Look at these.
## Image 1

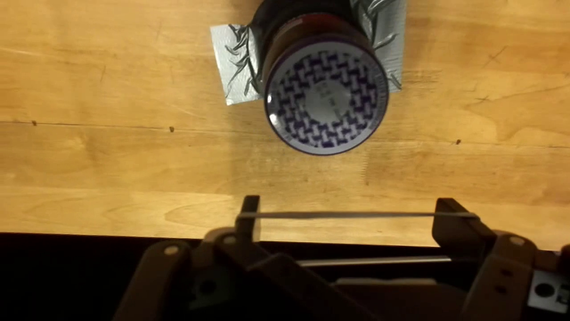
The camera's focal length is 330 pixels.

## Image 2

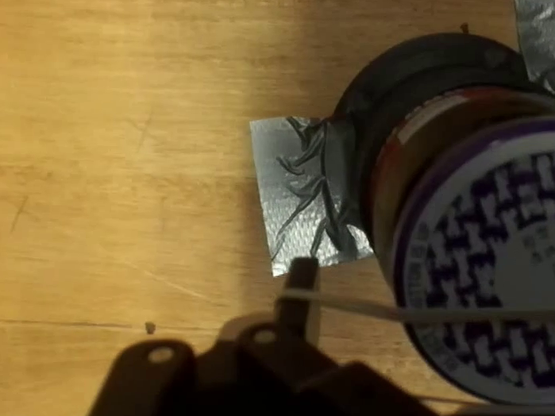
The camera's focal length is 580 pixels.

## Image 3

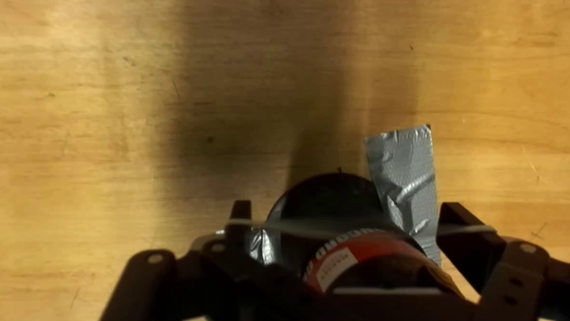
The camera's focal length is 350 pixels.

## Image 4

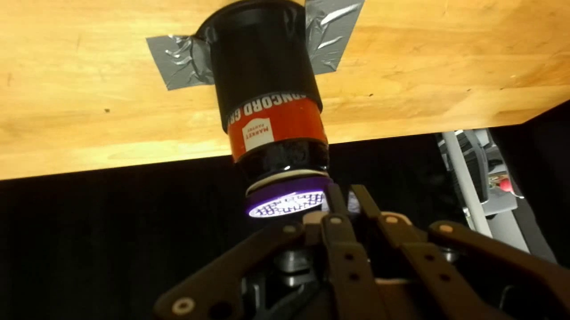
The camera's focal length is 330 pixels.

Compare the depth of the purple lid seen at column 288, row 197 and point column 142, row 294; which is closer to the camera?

purple lid seen at column 288, row 197

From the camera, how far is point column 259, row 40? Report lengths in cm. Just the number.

23.4

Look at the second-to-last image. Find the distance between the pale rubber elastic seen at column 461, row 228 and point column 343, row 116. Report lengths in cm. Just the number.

12.0

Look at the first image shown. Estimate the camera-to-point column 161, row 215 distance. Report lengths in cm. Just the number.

37.9

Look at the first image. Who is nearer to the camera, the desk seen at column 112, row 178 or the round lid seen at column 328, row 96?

round lid

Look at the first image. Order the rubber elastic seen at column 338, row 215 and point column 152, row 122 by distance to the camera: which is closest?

point column 152, row 122

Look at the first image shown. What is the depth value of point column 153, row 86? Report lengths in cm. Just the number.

30.3

